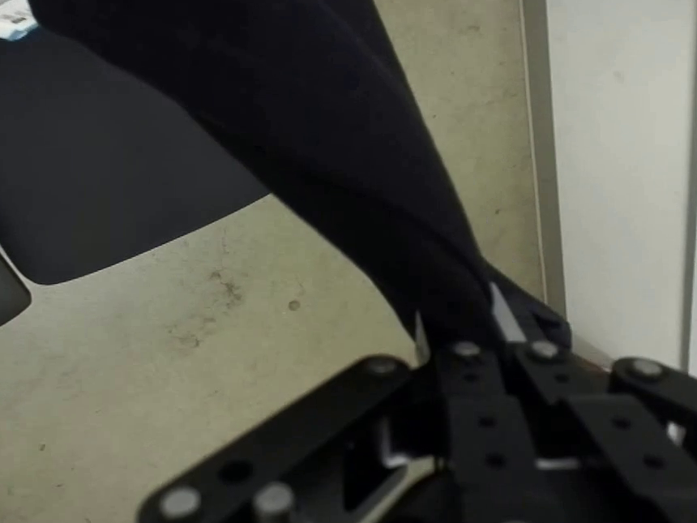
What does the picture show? A black gripper holds a dark piece of cloth above a stained, pale floor, with a flat dark surface on the left and a white panel on the right.
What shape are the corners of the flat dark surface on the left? The visible corner at its lower left is rounded.
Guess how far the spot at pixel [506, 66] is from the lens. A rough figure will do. The camera is 1.9 meters from the spot at pixel [506, 66].
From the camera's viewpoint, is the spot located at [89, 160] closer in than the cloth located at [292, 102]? no
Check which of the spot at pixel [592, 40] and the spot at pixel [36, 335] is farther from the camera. The spot at pixel [592, 40] is farther.
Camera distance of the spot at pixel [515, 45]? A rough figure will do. 1.9 meters or so.
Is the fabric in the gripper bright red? No, the fabric in the gripper is very dark, close to black.
